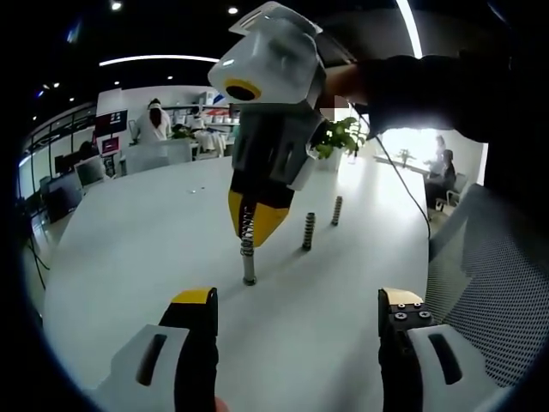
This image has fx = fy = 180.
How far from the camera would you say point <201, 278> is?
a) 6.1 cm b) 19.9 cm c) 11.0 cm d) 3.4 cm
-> b
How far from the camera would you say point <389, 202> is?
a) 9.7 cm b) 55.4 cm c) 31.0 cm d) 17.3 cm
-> b
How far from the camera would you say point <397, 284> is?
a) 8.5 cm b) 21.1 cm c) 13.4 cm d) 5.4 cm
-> b
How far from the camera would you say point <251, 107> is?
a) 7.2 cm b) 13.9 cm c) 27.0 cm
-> b
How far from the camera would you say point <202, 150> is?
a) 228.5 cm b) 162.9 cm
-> a
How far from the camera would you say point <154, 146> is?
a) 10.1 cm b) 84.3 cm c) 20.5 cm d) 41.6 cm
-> b
